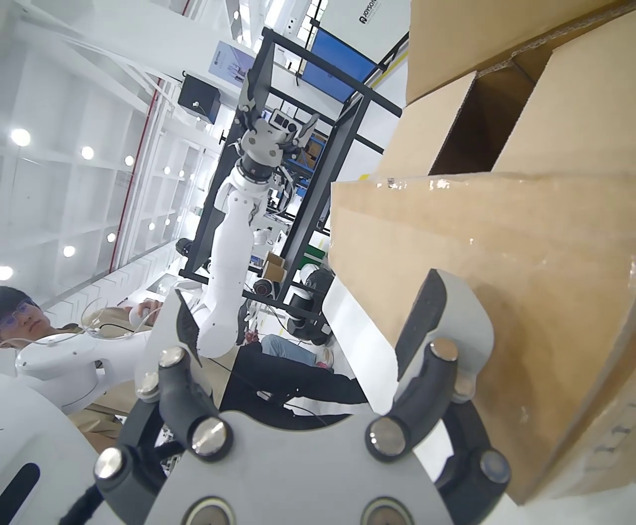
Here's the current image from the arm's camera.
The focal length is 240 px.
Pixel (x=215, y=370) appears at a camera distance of 93.0 cm.
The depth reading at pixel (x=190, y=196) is 567.2 cm.
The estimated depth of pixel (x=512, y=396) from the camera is 8.9 cm.
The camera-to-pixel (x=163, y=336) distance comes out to 8.9 cm.
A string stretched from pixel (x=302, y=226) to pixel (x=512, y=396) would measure 89.8 cm.
